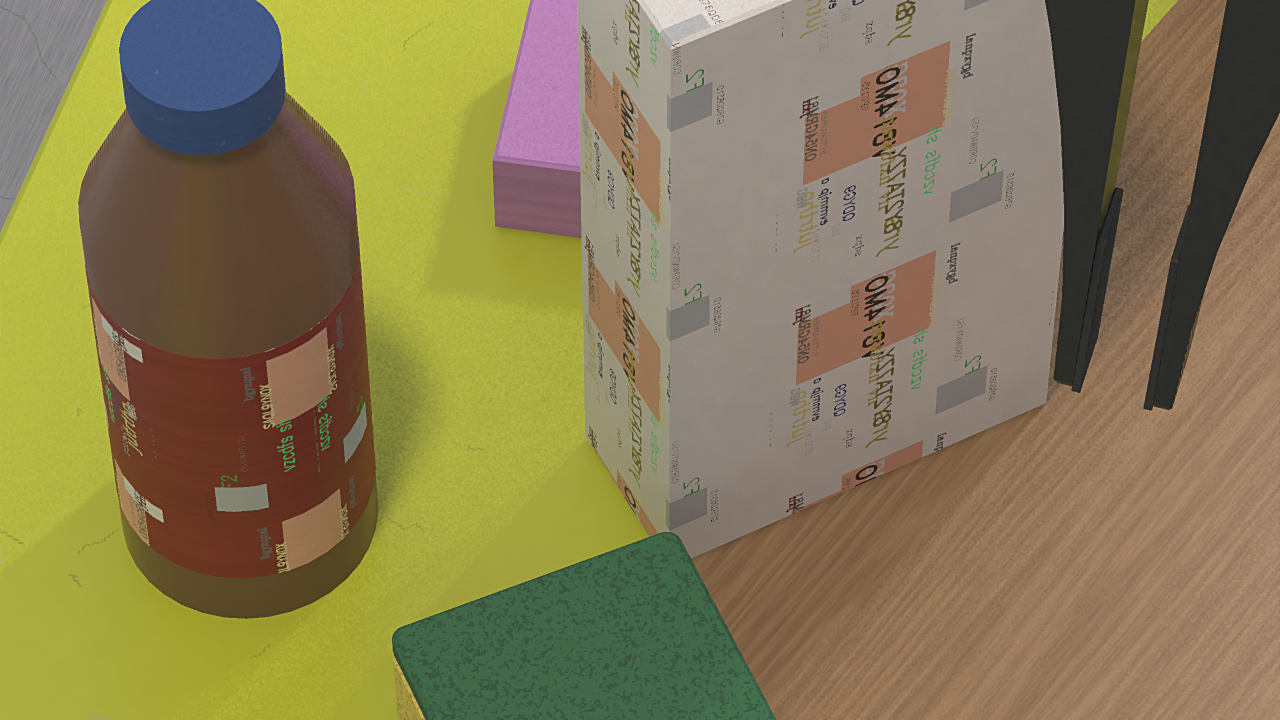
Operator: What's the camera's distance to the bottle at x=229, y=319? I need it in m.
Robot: Approx. 1.029 m.
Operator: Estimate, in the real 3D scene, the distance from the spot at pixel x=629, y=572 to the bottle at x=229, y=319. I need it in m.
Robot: Approx. 0.105 m.
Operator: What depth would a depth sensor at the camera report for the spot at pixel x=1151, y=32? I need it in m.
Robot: Approx. 1.201 m.
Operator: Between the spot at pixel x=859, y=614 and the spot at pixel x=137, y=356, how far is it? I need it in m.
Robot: Approx. 0.164 m.
